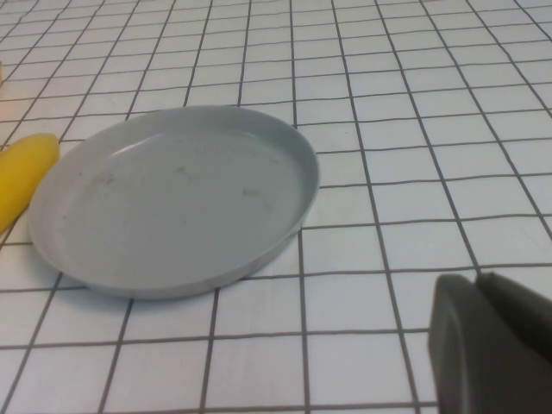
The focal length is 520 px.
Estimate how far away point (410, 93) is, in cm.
41.9
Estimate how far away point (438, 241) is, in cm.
29.6
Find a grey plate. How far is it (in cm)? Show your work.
Location: (172, 198)
Edges: (29, 229), (318, 177)
Apparent span = √((318 − 29)² + (229 − 177)²) = 294 px
Actual span ≈ 17.7 cm
Depth = focal length × actual span / apparent span = 520 × 17.7 / 294 = 31.3 cm
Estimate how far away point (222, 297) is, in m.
0.277
